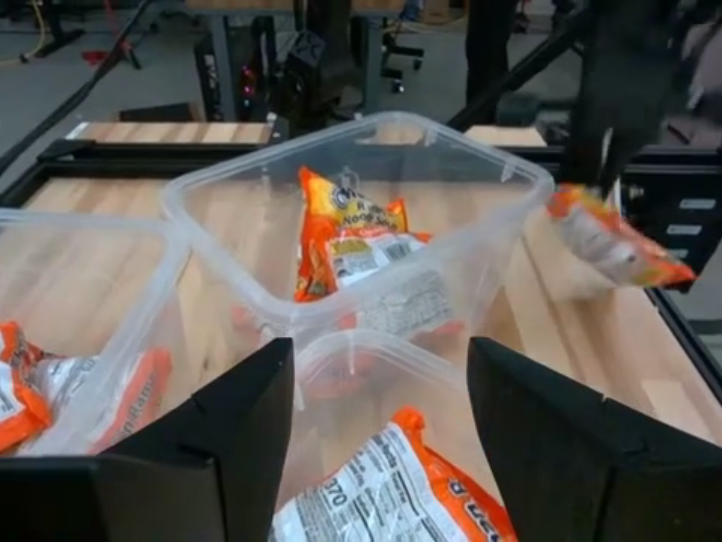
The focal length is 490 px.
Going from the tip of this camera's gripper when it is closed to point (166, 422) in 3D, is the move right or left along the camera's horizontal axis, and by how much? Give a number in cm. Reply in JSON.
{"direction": "left", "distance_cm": 3.1}

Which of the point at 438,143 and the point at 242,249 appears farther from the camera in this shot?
the point at 242,249

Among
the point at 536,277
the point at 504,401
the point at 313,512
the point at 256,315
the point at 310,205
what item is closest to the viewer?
the point at 504,401

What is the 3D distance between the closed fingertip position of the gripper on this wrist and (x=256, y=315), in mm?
170

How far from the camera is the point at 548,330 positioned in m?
0.462

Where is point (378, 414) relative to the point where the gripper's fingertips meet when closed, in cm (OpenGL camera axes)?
(0.5, -5.8, -15.4)

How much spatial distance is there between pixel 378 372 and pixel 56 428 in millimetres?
150

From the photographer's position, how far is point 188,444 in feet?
0.195

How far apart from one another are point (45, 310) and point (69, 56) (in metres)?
4.477

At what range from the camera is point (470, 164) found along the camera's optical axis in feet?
1.391

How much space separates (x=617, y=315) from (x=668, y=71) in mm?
222

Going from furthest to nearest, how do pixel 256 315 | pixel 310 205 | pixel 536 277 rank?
pixel 536 277 > pixel 310 205 > pixel 256 315

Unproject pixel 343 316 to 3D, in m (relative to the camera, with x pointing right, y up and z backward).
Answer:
(-0.010, -0.025, -0.265)

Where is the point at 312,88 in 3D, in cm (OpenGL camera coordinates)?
(-5.8, 21.5, -57.2)

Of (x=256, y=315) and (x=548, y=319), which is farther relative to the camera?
(x=548, y=319)

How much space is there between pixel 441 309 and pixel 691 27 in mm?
264

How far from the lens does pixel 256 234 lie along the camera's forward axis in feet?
1.938

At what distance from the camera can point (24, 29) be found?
4283mm

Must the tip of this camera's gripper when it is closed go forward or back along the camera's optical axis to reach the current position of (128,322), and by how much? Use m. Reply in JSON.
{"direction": "forward", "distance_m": 0.142}

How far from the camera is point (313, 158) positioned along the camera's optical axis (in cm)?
43.2

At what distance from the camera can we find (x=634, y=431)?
0.066 m

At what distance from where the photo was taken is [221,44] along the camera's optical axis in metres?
1.895

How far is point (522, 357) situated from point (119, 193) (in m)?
0.666

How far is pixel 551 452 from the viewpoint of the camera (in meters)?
0.073

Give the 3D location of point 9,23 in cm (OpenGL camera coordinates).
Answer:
(-329.1, 232.0, -435.9)

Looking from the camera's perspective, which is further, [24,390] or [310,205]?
[310,205]

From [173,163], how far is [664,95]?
22.52 inches
